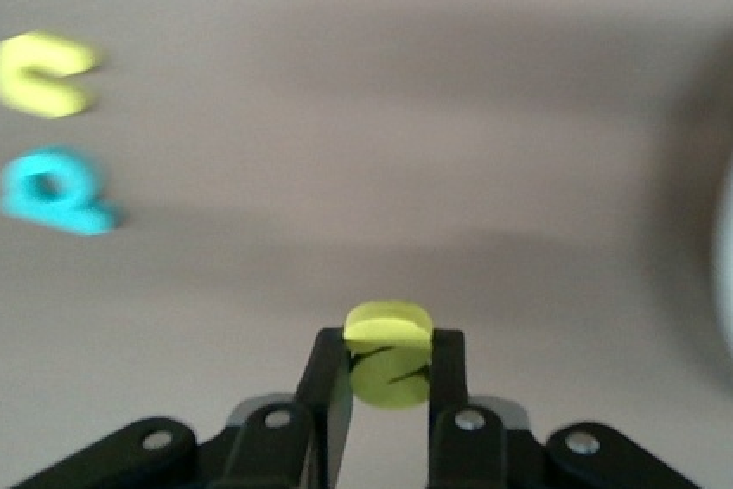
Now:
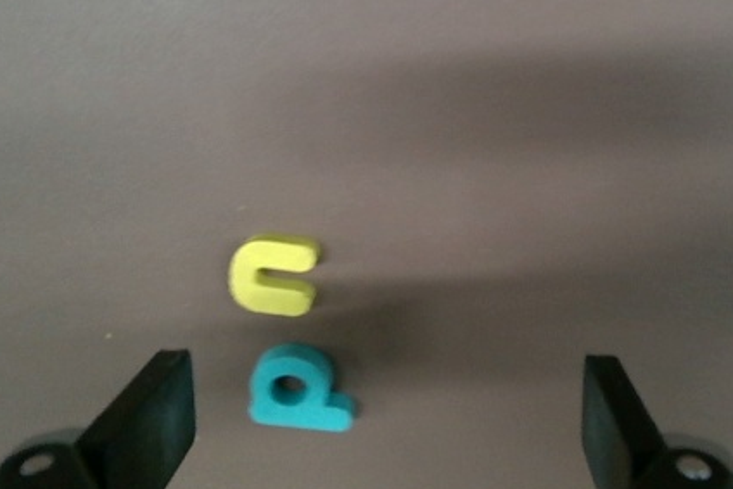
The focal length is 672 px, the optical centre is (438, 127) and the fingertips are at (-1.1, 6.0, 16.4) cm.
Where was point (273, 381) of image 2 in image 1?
[28, 176]
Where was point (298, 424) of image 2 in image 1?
[45, 220]
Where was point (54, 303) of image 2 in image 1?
out of view
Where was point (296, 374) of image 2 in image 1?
[58, 173]
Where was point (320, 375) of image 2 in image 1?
[86, 179]
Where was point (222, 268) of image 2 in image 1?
out of view
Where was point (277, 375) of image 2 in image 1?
[35, 172]
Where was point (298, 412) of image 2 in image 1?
[49, 209]
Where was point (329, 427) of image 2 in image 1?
[80, 228]
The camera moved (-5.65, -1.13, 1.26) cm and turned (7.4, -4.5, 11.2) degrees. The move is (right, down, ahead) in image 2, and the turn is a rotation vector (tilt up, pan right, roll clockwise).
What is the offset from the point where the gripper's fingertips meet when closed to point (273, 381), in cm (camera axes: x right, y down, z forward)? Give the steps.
Same point in image 1: (28, 176)
Lens distortion: small
With the camera's turn undone = (28, 176) rotated by (-7.4, 4.5, -11.2) degrees = (113, 333)
Disparity in x = 113 - 273 = -160 px
Pixels from centre = 113 - 438 = -325 px
Depth = (focal length · move right - pixels from centre · move ahead) / disparity = (672 · (-5.65) - (-325) · 1.26) / (-160) = (-3796.8 - (-409.5)) / (-160) = -3387.3 / (-160) = 21.2 cm
Right of the camera = (x - centre x) · depth / focal length = (273 - 438) · 21.2 / 672 = -5.2 cm
Down from the camera = (y - centre y) · depth / focal length = (381 - 127) · 21.2 / 672 = 8.0 cm
Offset = (right, down, depth) - fingertips = (-5.2, 8.0, 21.2) - (-1.1, 6.0, 16.4) = (-4.1, 2.0, 4.8) cm
Between the fingers? no
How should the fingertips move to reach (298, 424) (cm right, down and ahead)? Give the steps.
Same point in image 1: (45, 220)
Lens distortion: small
With the camera's turn undone = (45, 220) rotated by (-7.4, 4.5, -11.2) degrees = (134, 374)
Disparity in x = 134 - 298 = -164 px
Pixels from centre = 134 - 438 = -304 px
Depth = (focal length · move right - pixels from centre · move ahead) / disparity = (672 · (-5.65) - (-304) · 1.26) / (-164) = (-3796.8 - (-383.04)) / (-164) = -3413.76 / (-164) = 20.8 cm
Right of the camera = (x - centre x) · depth / focal length = (298 - 438) · 20.8 / 672 = -4.3 cm
Down from the camera = (y - centre y) · depth / focal length = (424 - 127) · 20.8 / 672 = 9.2 cm
Offset = (right, down, depth) - fingertips = (-4.3, 9.2, 20.8) - (-1.1, 6.0, 16.4) = (-3.2, 3.2, 4.4) cm
Between the fingers? no
